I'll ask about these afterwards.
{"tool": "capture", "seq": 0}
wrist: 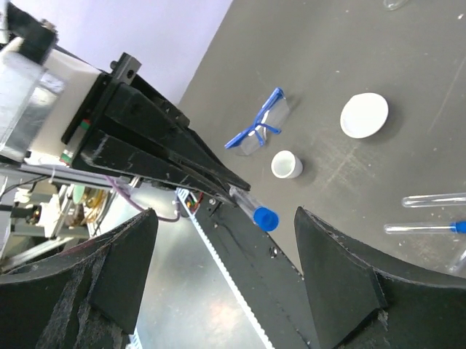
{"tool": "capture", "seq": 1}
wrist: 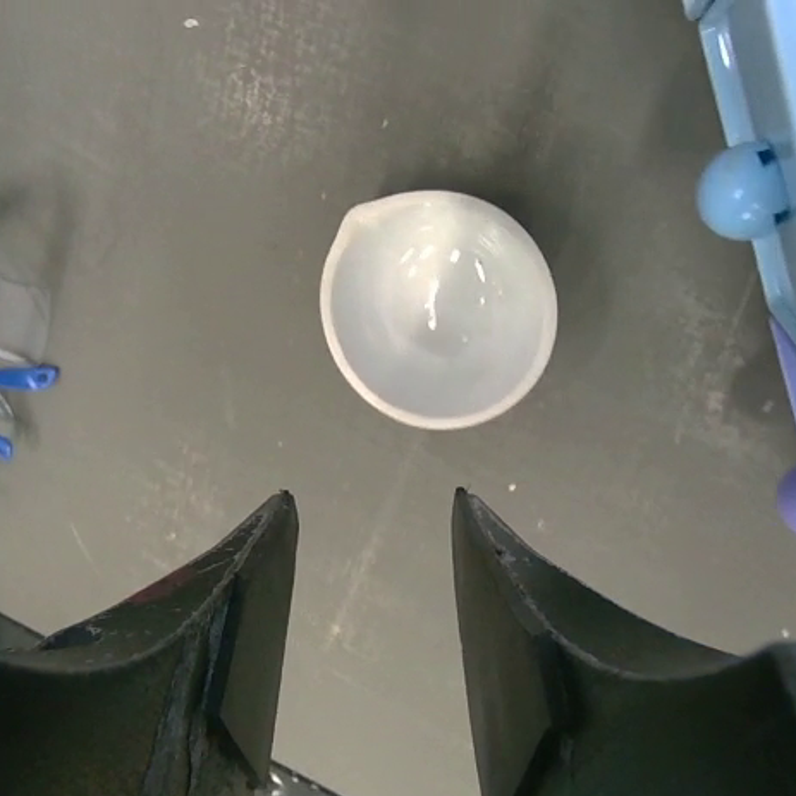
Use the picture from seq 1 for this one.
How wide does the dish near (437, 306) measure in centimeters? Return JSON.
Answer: {"estimate_cm": 6.5}
